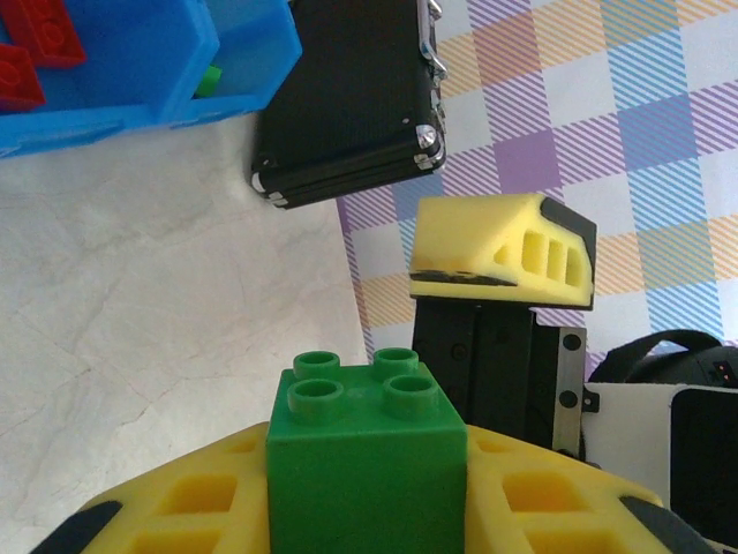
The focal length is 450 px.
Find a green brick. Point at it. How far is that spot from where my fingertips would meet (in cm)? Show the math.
Where the fingertips would meet: pixel (366, 450), depth ≈ 9.3 cm
Green brick: pixel (367, 439), depth ≈ 6.7 cm
Forward = object depth − fingertip depth = 6.7 − 9.3 = -2.6 cm
Right of the fingertips ≈ 0.0 cm
Down from the fingertips ≈ -1.2 cm
Total distance = √(forward² + right² + down²) = √((-2.6)² + 0.0² + (-1.2)²) = 2.9 cm
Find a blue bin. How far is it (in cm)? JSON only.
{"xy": [150, 49], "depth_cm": 29.9}
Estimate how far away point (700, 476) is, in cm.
13.0
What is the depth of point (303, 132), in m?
0.49
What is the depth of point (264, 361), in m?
0.48
